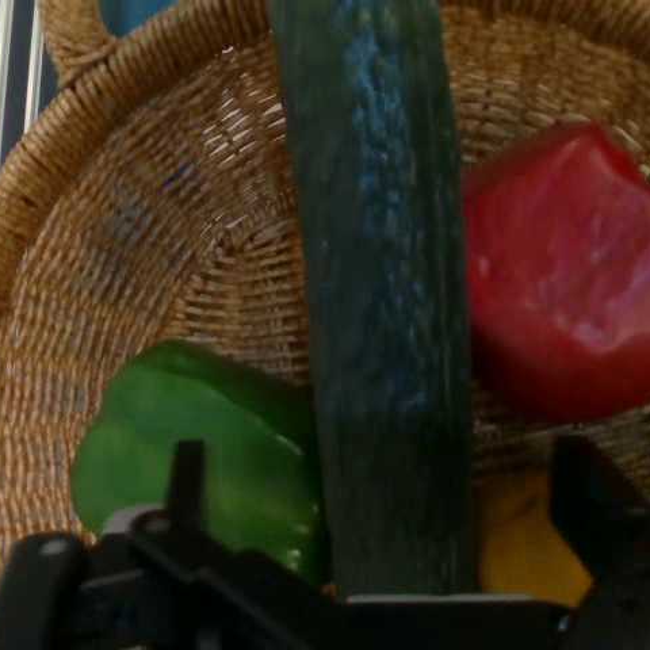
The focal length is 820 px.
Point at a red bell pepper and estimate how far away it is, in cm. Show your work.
Pixel: (566, 271)
Edges: (559, 125), (559, 421)
Apparent size = 421 − 125 = 296 px
Real size ≈ 7.6 cm
Depth = focal length × real size ÷ apparent size = 820 × 7.6 ÷ 296 = 21.1 cm
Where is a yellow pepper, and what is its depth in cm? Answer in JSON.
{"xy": [520, 540], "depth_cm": 20.7}
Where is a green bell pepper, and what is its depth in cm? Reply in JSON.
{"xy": [252, 474], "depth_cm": 22.4}
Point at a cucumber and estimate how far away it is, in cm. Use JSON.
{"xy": [383, 312], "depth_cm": 18.4}
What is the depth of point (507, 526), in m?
0.210
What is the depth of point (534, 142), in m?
0.213
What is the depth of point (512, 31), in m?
0.231
